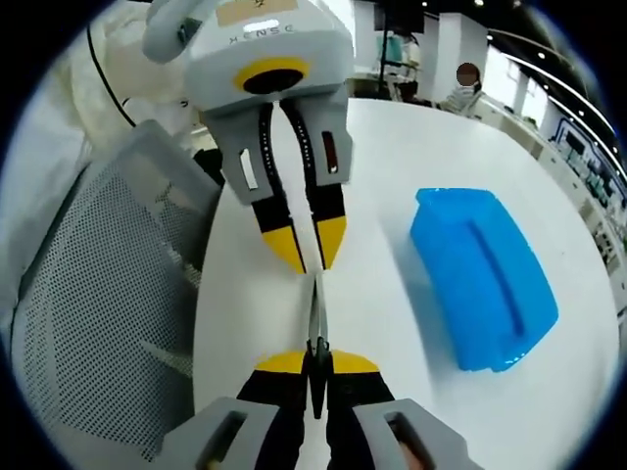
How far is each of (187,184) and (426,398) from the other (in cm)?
33.7

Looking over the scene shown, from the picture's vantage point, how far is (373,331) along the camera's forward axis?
0.498 ft

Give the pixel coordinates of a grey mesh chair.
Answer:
(99, 295)

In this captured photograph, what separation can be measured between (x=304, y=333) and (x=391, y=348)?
7.0cm

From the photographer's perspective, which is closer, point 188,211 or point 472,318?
point 472,318

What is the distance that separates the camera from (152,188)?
0.177m

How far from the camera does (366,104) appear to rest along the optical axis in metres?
0.500

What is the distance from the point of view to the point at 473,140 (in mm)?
394

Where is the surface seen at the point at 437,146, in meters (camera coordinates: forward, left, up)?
(0.339, -0.254, 0.220)

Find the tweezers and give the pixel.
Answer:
(315, 313)

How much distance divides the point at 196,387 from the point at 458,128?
30.83 inches

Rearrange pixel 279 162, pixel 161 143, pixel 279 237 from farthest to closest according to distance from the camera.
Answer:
pixel 279 162 → pixel 161 143 → pixel 279 237

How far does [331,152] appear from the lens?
0.114 m

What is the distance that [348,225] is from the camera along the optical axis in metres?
0.215

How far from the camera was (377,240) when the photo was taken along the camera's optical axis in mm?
203

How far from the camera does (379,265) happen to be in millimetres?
186

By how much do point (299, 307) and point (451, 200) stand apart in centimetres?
18.5

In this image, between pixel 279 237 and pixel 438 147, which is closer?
pixel 279 237

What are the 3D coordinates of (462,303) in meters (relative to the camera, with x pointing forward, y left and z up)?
(0.125, -0.111, -0.039)
